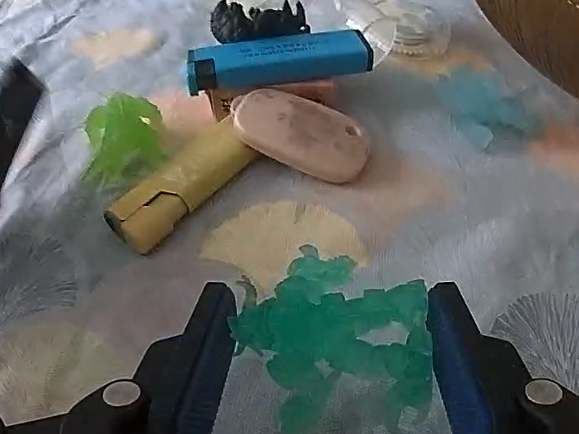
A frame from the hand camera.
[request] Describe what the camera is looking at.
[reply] Two dark gripper fingers reach in from the bottom, with a jagged, translucent green piece between them. Beyond them, a small group of objects, including a blue one, a yellowish one and a pink one, rests on a pale patterned cloth. Part of a brown object shows in the top right corner.
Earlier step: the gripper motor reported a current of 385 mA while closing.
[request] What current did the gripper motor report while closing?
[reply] It reported 385 mA.
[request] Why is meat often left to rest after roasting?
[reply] Resting lets the juices settle, so less runs out when the meat is cut.
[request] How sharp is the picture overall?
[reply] It is rather soft and grainy, with little fine detail.
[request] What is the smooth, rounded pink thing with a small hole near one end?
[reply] I can't tell for sure, but it looks like a small oval case or fob with a few dark smudges on it.
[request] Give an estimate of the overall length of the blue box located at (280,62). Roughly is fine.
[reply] 8 cm
